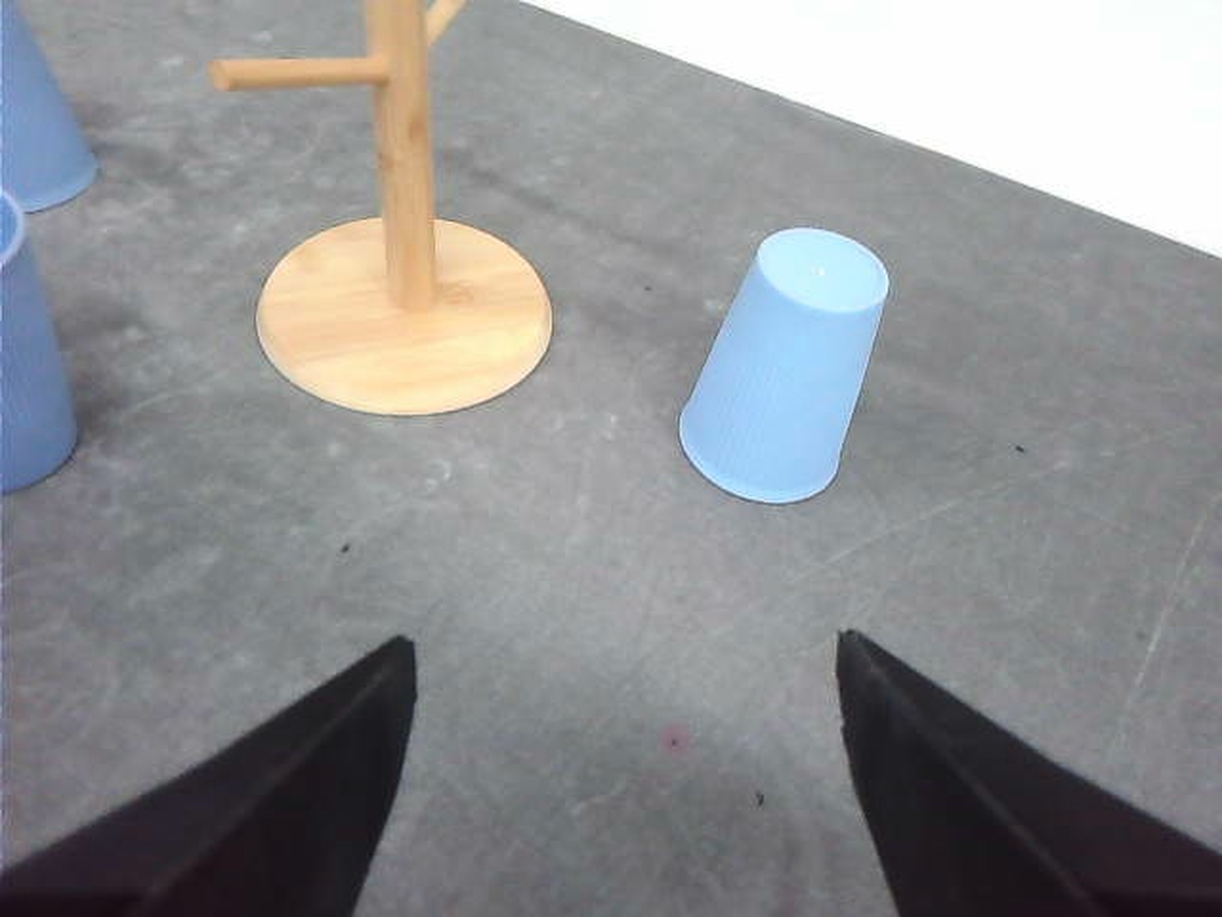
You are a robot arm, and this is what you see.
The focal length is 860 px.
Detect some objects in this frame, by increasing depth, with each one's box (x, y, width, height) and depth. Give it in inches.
blue plastic cup: [0, 193, 76, 300], 13.7 in
light blue plastic cup: [680, 227, 210, 277], 15.0 in
wooden mug rack: [210, 0, 342, 415], 17.5 in
light blue plastic cup: [0, 0, 97, 212], 18.7 in

